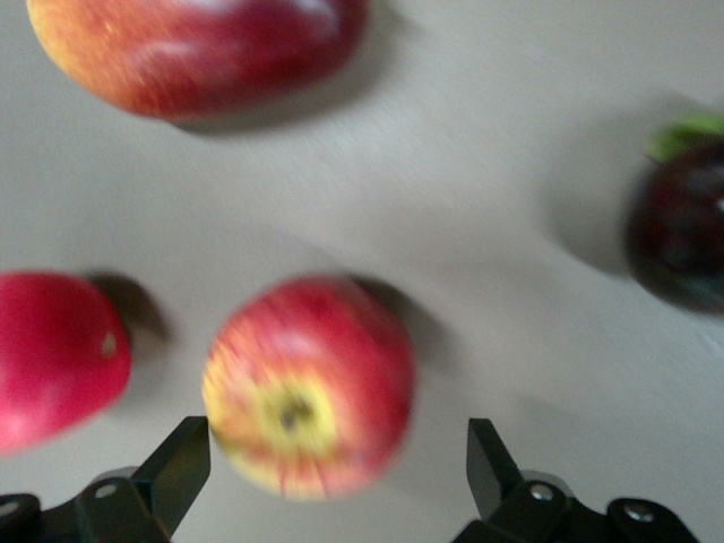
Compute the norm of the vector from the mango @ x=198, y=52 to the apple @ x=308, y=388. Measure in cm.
Around 10.6 cm.
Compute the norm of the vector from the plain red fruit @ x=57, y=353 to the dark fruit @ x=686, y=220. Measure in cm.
Around 21.3 cm.
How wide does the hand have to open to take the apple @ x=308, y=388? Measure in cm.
Around 6.8 cm.
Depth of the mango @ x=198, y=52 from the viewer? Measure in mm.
Around 129 mm.
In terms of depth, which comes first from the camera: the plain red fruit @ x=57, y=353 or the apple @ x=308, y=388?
The apple.
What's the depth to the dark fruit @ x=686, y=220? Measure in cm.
Around 12.0 cm.
